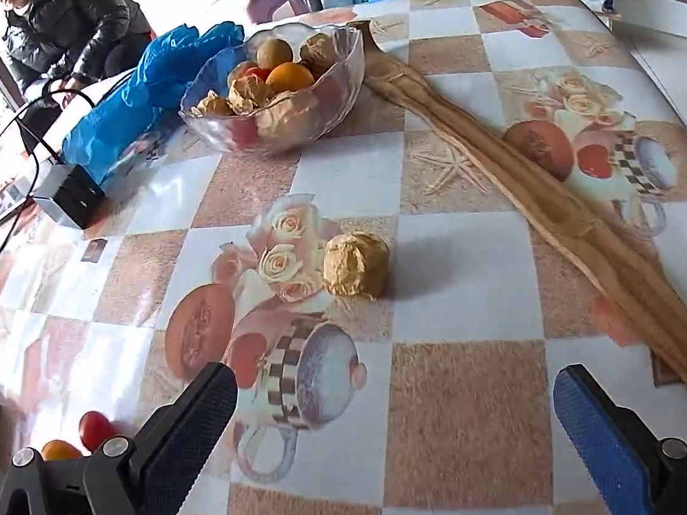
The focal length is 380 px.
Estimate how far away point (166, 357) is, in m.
0.162
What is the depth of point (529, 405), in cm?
13.0
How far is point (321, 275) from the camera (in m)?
0.175
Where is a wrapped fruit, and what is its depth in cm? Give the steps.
Pixel: (357, 264)
Endpoints: (323, 261), (388, 267)
Size in the image = sqrt((388 - 323)^2 + (267 - 261)^2) = 65 px
Real size: about 2.7 cm
Depth = focal length * real size / size in the image = 380 * 2.7 / 65 = 15.8 cm
